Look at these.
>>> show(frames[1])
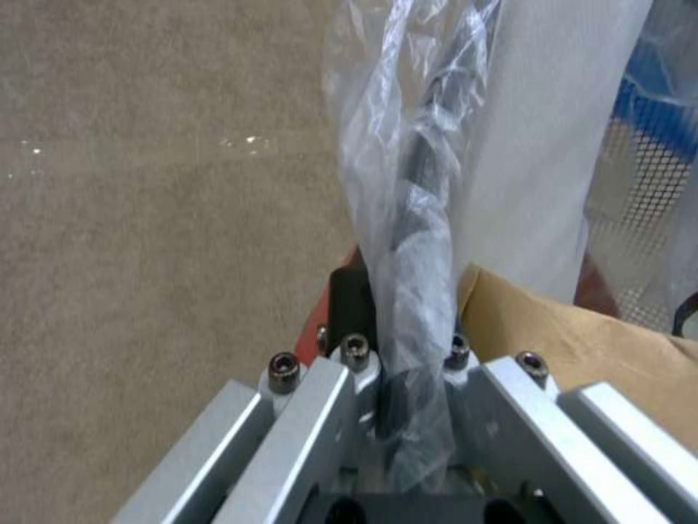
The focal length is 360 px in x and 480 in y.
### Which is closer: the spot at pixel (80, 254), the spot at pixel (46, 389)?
The spot at pixel (46, 389).

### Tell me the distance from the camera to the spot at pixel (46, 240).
41.7 cm.

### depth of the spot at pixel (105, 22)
56.7 cm.

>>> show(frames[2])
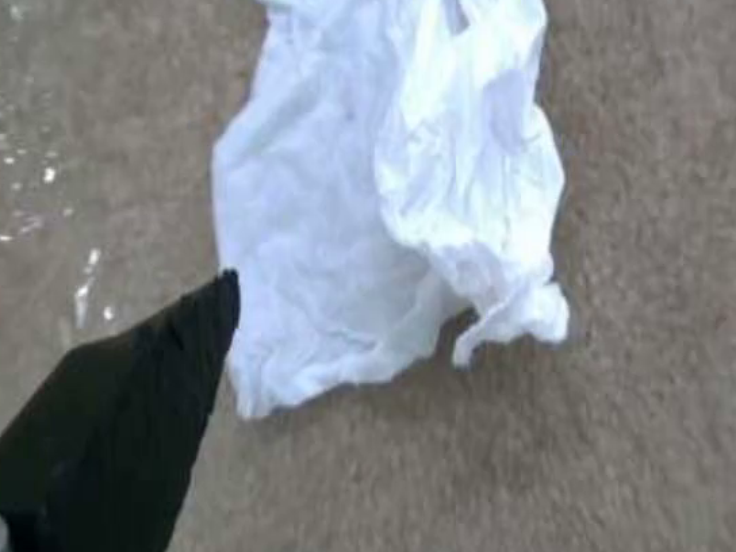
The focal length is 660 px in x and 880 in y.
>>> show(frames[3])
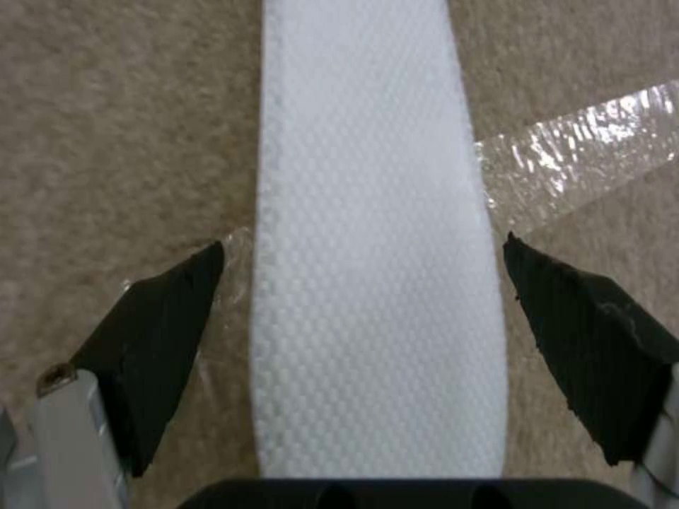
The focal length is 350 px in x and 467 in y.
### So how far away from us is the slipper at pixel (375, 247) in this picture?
11.7 cm.

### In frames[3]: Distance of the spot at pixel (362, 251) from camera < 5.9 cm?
Nope.

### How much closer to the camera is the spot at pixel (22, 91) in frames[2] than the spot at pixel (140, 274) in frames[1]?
21.1 cm.

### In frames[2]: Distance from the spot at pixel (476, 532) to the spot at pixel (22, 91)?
17.6 cm.

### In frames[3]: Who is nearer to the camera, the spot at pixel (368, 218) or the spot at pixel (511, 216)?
The spot at pixel (368, 218).

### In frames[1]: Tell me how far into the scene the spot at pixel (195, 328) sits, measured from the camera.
43.5 cm.

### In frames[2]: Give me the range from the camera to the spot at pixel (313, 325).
17.8 cm.

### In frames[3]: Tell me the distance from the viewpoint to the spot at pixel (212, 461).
11.0 cm.

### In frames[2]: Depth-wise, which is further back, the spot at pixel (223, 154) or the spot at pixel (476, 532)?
The spot at pixel (223, 154).

